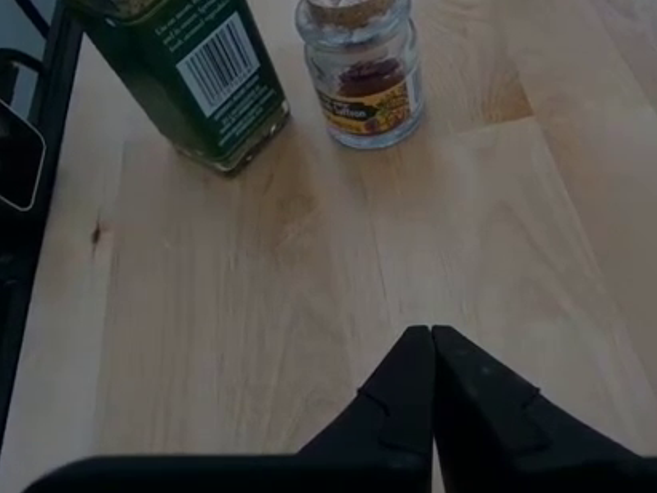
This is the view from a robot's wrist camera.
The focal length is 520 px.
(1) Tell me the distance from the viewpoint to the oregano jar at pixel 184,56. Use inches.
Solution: 7.0
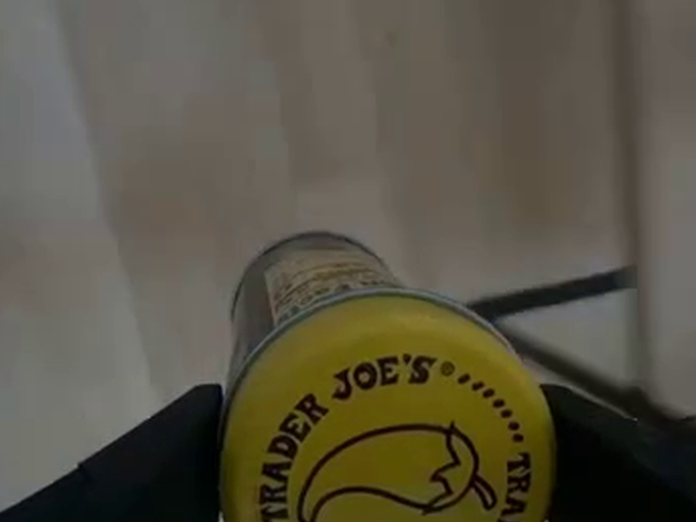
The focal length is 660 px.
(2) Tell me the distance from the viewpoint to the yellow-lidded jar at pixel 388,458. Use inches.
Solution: 3.4
